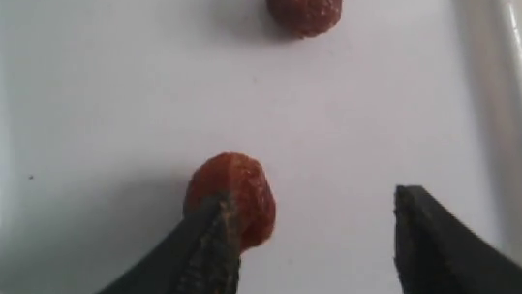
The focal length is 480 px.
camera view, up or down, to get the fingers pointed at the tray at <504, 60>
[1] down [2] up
[2]
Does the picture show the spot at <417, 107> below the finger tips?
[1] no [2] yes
[1]
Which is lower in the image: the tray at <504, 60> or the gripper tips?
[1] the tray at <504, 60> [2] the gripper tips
[2]
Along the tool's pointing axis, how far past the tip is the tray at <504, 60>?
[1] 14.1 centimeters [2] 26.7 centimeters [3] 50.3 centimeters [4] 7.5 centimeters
[4]
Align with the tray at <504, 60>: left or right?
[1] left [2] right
[2]
